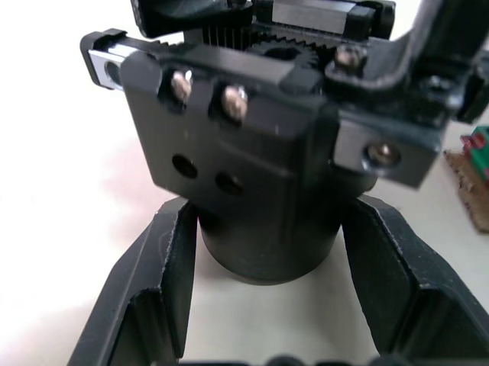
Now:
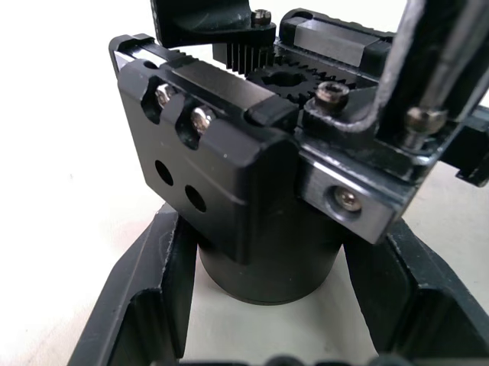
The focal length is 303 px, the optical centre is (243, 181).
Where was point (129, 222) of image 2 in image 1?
[121, 225]
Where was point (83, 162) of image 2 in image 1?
[48, 176]
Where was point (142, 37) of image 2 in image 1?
[114, 32]
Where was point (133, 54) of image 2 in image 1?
[110, 50]
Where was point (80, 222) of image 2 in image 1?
[68, 237]
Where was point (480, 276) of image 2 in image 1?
[444, 199]
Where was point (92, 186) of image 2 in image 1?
[67, 198]
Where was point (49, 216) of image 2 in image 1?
[30, 240]
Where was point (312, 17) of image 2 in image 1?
out of view
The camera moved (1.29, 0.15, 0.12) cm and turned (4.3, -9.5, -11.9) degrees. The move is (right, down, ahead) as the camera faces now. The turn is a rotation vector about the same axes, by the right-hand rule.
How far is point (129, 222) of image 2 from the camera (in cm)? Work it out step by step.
Match in image 1: (121, 225)
Lens distortion: small
Without the rotation = (121, 225) rotated by (-4.3, 9.5, 11.9) degrees = (167, 225)
Shift in x = 167 - 129 = 38 px
Pixels from centre = 167 - 243 = -76 px
Depth = (focal length * move right - pixels from centre * move ahead) / shift = (303 * 1.29 - (-76) * 0.12) / 38 = (390.87 - (-9.12)) / 38 = 399.99 / 38 = 10.5 cm
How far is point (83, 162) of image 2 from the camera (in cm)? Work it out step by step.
Match in image 1: (48, 176)
Lens distortion: small
Without the rotation = (48, 176) rotated by (-4.3, 9.5, 11.9) degrees = (115, 166)
Shift in x = 115 - 83 = 32 px
Pixels from centre = 115 - 243 = -128 px
Depth = (focal length * move right - pixels from centre * move ahead) / shift = (303 * 1.29 - (-128) * 0.12) / 32 = (390.87 - (-15.36)) / 32 = 406.23 / 32 = 12.7 cm
